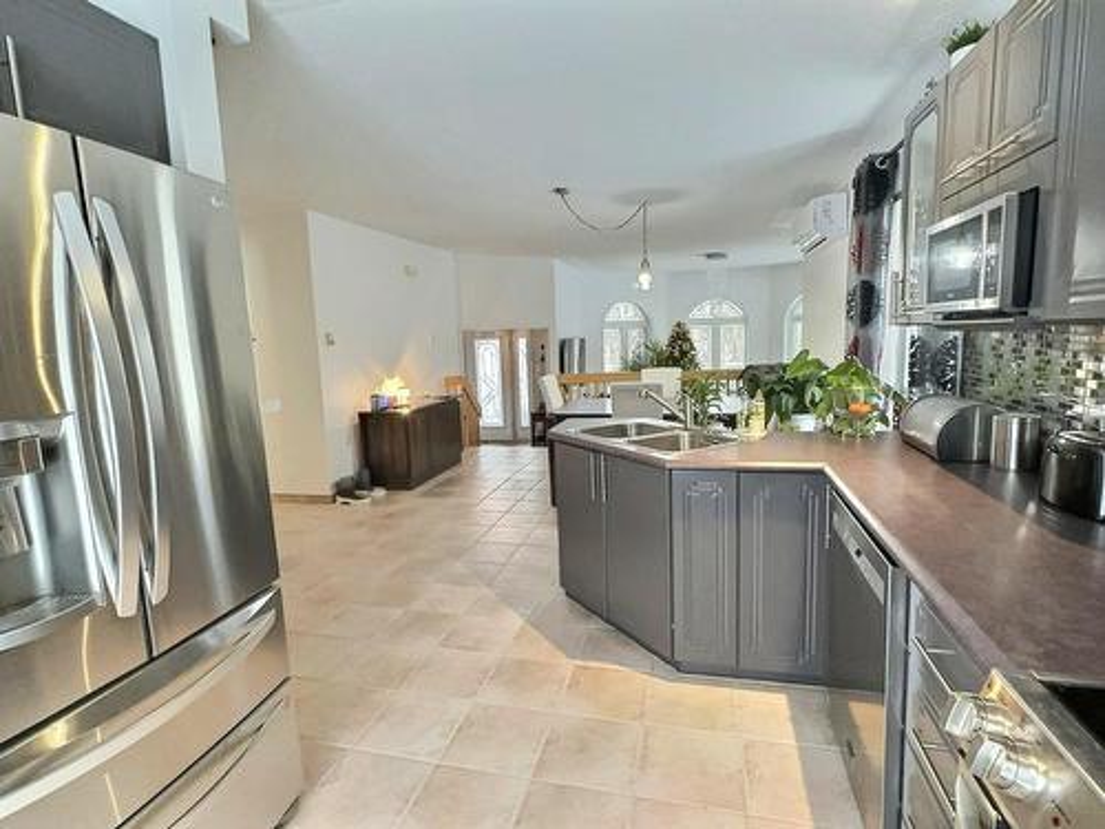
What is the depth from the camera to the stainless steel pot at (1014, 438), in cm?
193.0
